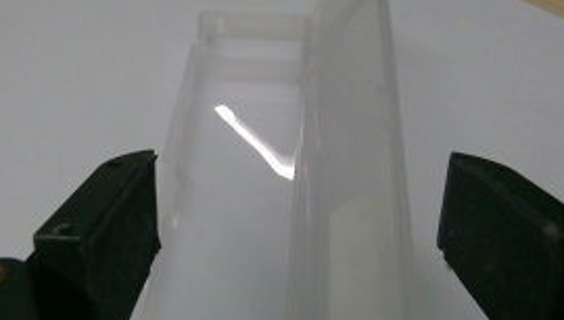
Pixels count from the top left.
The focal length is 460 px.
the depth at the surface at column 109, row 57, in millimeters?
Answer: Depth: 298mm.
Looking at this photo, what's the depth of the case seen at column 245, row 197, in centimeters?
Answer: Looks like 24.4cm.
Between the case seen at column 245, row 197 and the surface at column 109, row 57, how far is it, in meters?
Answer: It's about 0.142m.
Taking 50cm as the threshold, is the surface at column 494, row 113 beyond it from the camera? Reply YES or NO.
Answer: NO
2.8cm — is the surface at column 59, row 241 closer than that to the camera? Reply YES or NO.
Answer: NO
